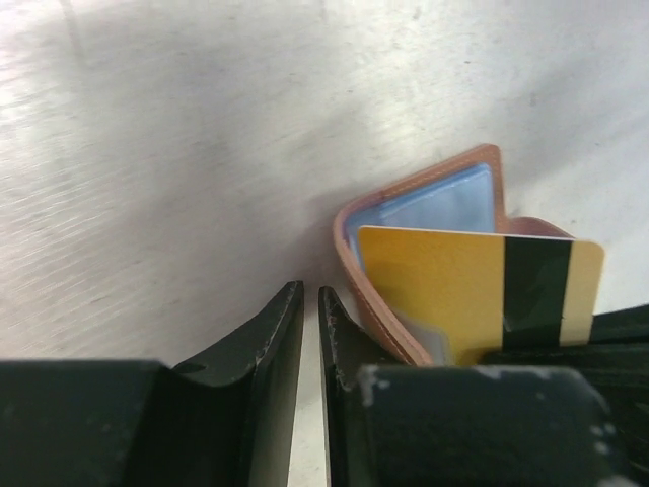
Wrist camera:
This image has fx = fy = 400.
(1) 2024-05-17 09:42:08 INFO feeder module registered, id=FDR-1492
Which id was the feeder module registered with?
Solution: The feeder module was registered with the id FDR-1492.
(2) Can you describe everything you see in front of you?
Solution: My dark gripper fingers are at the bottom of the view, over a pale, slightly shiny surface. On the right is a flat yellow-gold card-like item with a black stripe, next to something with a brownish-pink rim and a light blue inside.
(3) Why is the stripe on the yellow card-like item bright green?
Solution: The stripe on the yellow card-like item is actually black, not bright green.
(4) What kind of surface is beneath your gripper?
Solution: It is a smooth, light grey surface with a slight sheen and a few small marks.
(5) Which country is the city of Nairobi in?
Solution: Nairobi is in Kenya.
(6) Gripper needs to go left or right to reach the gold credit card at 446,295?
Solution: Right
(7) Depth to the gold credit card at 446,295, please. I need it in centimeters.
Solution: Approx. 9.8 cm
